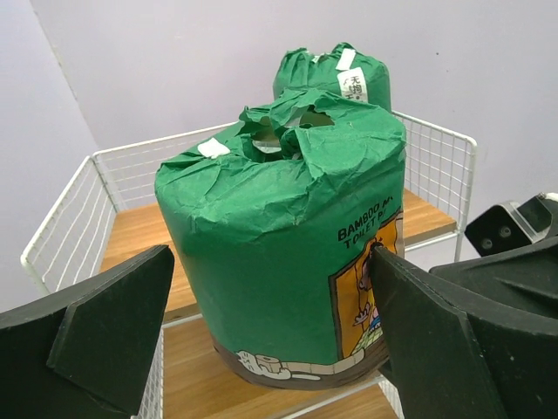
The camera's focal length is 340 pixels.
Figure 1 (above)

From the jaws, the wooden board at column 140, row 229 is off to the left as seen in the photo.
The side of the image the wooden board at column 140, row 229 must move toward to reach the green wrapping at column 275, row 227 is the right.
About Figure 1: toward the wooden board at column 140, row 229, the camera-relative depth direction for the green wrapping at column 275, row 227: farther
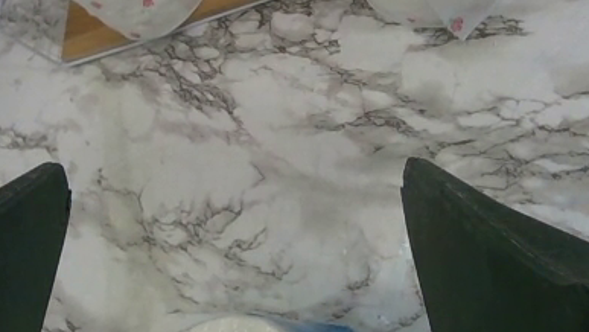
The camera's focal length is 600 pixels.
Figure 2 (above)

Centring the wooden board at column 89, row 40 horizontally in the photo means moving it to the right.
